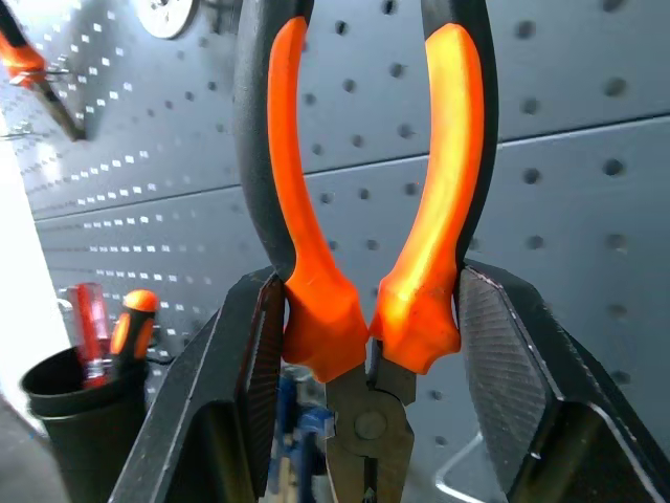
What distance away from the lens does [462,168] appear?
8.0cm

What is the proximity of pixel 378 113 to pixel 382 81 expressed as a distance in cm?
1.5

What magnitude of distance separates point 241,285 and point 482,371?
51 millimetres

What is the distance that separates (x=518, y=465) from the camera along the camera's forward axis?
65mm

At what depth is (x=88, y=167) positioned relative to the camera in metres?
0.420

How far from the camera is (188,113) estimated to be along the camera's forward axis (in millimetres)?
293

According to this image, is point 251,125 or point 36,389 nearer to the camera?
point 251,125

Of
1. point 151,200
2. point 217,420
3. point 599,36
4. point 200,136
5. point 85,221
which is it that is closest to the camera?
point 217,420

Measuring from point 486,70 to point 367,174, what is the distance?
134 mm

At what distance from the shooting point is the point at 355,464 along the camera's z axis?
0.099 meters

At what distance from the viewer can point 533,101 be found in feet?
0.514

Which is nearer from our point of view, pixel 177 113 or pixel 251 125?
pixel 251 125

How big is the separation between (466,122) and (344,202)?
148mm

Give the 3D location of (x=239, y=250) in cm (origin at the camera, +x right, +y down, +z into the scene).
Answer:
(-6.4, 0.0, 29.5)

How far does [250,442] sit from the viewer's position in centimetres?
6.4

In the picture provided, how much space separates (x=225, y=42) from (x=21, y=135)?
0.422 m

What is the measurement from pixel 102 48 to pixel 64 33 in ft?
0.230

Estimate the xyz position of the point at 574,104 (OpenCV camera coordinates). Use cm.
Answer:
(9.0, -5.4, 14.9)

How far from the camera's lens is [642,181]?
142 mm

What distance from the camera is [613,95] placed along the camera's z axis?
0.141 m

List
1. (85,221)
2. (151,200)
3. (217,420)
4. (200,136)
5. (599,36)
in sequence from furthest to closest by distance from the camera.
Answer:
(85,221)
(151,200)
(200,136)
(599,36)
(217,420)

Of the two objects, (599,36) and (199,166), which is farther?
(199,166)

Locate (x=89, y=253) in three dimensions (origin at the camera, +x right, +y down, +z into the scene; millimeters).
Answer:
(-284, 3, 482)
